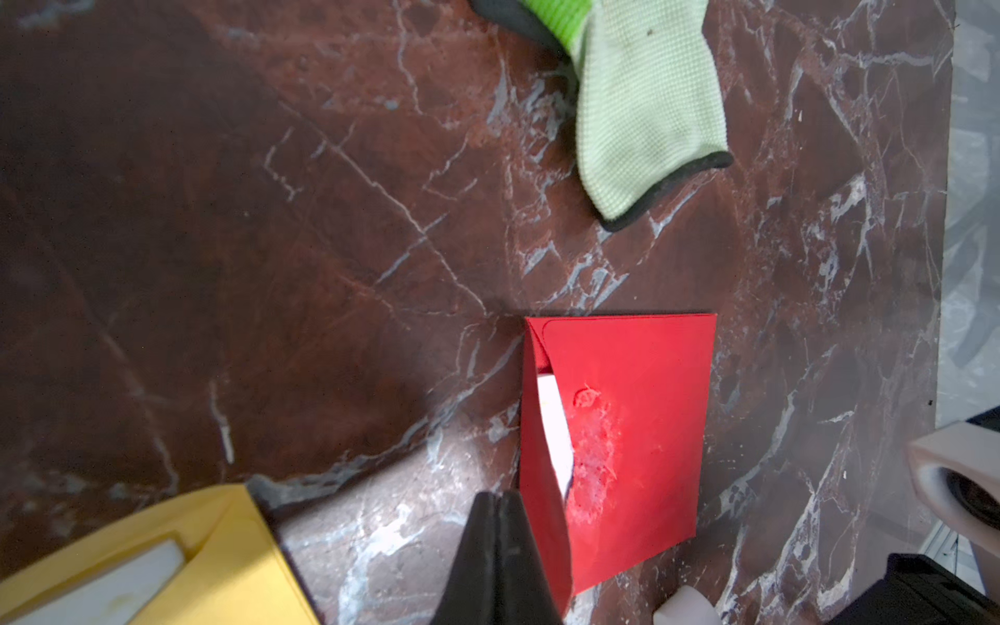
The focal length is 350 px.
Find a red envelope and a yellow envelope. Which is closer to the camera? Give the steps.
Red envelope: at (630, 367), depth ≈ 15.0 cm
Yellow envelope: at (234, 584), depth ≈ 9.0 cm
Compare the depths: 9.0 < 15.0
Closer to the camera: yellow envelope
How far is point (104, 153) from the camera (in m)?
0.075
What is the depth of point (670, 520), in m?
0.174
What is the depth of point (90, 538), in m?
0.078
